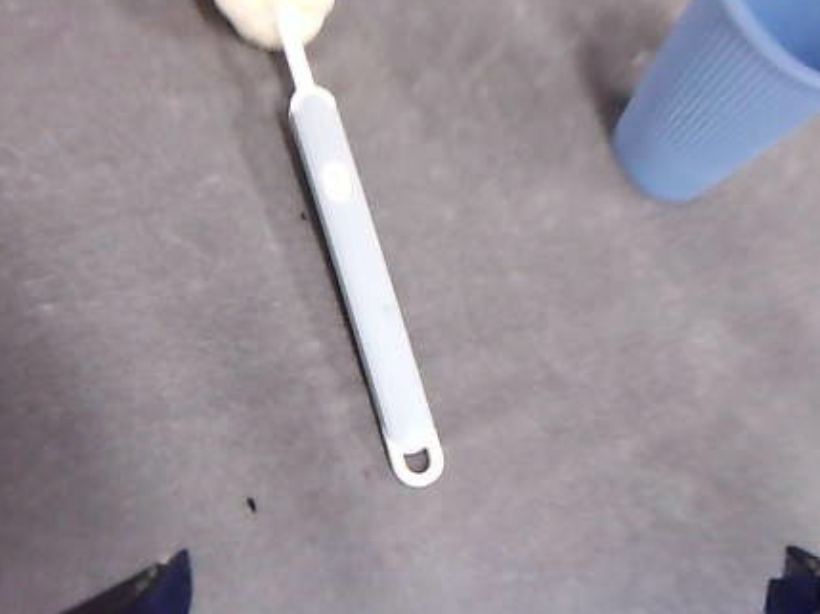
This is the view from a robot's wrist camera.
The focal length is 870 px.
(1) Annotating this image, I draw a line starting at the cup and ending at the gripper. Does it head left or right?
A. left
B. right
Solution: A
(2) If a plan requires the cup to be right of the gripper in the camera view, is that requirement met?
A. yes
B. no
Solution: A
